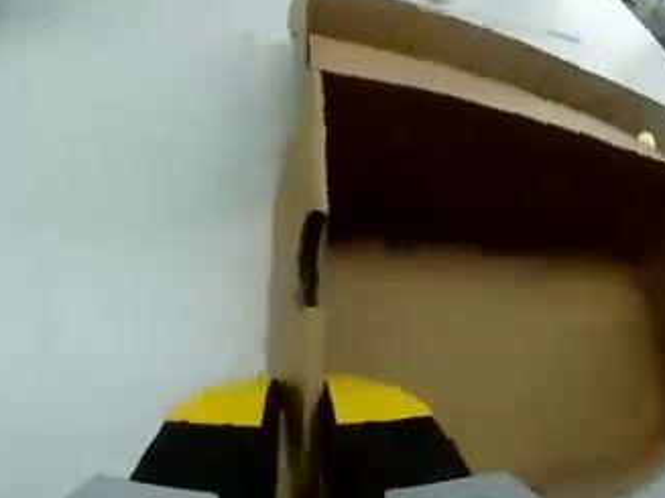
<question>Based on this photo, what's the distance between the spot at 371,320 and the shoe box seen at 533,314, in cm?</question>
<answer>9.6 centimeters</answer>
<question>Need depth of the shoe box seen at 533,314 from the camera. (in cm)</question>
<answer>21.6 centimeters</answer>
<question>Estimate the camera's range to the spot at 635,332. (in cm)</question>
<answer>23.2 centimeters</answer>
